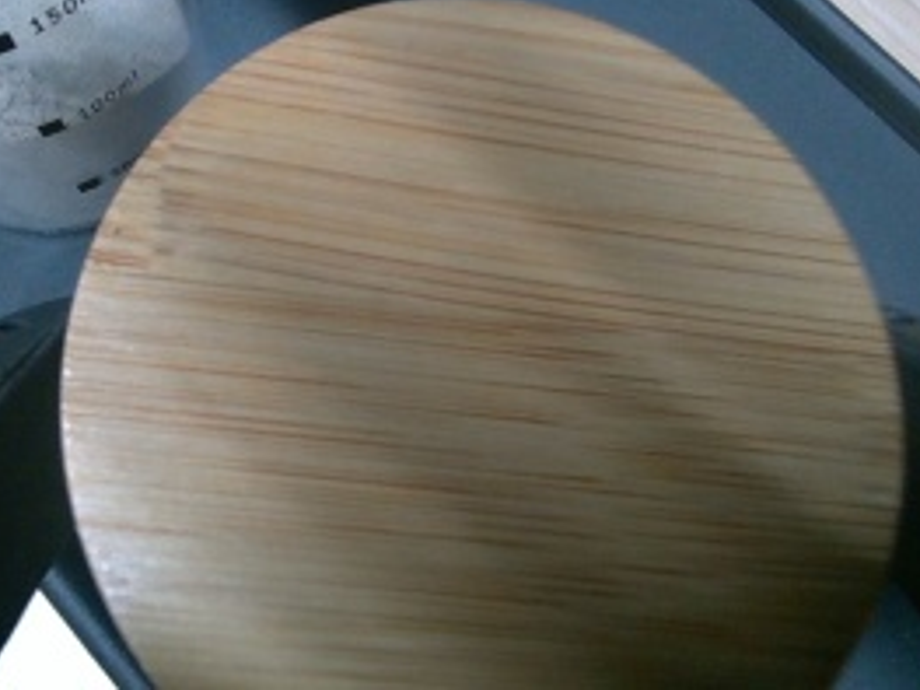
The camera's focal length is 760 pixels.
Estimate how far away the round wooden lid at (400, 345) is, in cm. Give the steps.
Real size ≈ 6.5 cm
Endpoints: (68, 345), (886, 345)
Size in the image = 886 - 68 = 818 px
Distance = focal length * real size / size in the image = 760 * 6.5 / 818 = 6.0 cm
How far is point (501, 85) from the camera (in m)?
0.07
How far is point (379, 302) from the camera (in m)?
0.06
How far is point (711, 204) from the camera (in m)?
0.07
